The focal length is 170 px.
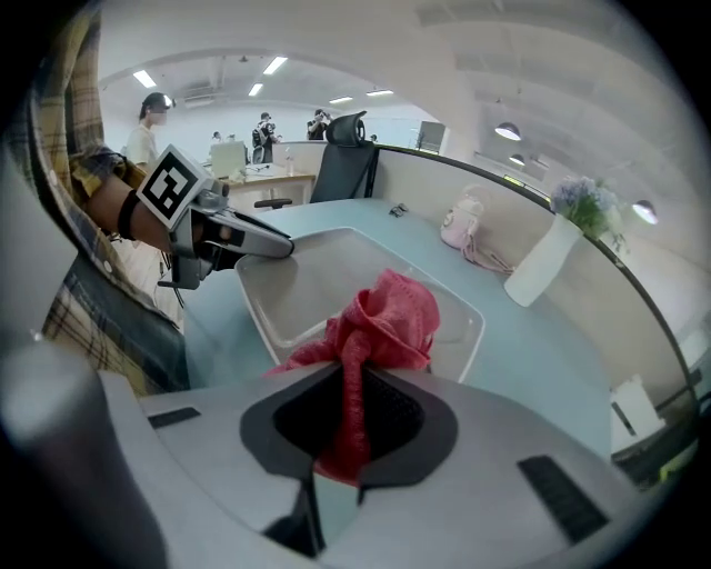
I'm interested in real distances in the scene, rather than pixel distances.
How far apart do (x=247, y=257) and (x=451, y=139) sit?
5853mm

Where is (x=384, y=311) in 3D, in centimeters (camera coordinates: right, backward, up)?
(2.0, -11.3, -2.3)

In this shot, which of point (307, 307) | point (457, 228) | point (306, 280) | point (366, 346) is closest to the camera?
point (366, 346)

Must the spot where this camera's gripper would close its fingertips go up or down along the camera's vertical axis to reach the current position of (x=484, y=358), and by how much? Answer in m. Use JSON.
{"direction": "down", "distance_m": 0.078}

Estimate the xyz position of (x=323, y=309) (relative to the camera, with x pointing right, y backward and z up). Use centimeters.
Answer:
(-3.2, -16.0, -3.0)

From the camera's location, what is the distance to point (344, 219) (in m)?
0.518

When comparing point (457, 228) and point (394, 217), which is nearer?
point (457, 228)

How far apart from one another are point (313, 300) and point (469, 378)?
9.58 inches

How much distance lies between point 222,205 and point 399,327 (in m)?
0.246

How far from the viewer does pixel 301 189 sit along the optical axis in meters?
1.236

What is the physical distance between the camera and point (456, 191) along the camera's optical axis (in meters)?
0.519

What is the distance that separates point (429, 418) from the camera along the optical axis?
46mm

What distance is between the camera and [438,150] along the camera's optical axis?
3.812 meters

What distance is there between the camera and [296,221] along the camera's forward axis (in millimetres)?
466

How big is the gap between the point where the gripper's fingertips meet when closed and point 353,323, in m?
0.024

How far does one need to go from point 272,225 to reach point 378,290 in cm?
43.8

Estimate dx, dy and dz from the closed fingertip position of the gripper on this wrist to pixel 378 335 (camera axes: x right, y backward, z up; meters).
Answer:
(0.021, 0.004, 0.017)

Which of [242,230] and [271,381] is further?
[242,230]

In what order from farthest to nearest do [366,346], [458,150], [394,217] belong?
[458,150] > [394,217] > [366,346]

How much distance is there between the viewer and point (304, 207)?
1.859 feet

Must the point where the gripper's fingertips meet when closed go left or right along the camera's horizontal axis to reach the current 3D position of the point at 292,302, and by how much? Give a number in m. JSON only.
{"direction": "left", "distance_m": 0.057}

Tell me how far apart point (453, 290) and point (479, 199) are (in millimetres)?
281

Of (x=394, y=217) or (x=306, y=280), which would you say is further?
(x=394, y=217)

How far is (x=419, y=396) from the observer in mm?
61

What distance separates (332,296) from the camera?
175mm

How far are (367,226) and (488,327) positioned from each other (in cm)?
41.6

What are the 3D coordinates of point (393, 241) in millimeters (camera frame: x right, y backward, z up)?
(104, -452, 104)
